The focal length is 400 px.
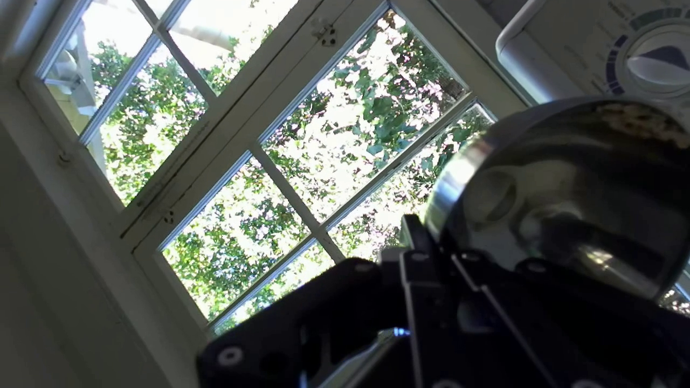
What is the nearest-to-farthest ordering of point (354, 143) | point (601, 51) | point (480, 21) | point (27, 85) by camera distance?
point (601, 51) < point (480, 21) < point (354, 143) < point (27, 85)

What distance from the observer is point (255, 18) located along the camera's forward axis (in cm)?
83.8

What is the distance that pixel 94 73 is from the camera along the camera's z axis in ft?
3.624

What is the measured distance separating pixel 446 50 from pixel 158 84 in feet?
2.315

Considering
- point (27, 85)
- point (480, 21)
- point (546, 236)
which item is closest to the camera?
point (546, 236)

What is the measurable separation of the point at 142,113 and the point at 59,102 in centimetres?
37.7

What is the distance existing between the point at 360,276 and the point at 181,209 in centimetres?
92.9

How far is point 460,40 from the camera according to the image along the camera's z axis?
0.641 meters

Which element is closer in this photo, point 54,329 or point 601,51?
point 601,51

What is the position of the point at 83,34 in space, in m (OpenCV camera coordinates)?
(-0.737, -0.449, 1.104)

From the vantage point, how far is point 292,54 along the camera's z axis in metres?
0.774

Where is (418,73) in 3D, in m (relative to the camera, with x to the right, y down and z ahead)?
(0.126, -0.222, 0.716)

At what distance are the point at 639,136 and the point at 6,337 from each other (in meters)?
1.373

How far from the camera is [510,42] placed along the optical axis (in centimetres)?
39.4

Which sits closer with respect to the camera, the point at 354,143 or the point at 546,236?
the point at 546,236

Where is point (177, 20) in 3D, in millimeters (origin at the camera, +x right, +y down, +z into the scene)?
(-397, -409, 921)

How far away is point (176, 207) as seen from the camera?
95.8 centimetres

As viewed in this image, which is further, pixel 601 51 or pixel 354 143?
pixel 354 143

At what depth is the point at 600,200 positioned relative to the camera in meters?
0.171

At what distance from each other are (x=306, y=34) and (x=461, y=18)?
0.956 ft

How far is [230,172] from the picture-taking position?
0.893 meters

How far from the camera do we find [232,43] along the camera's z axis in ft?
2.849
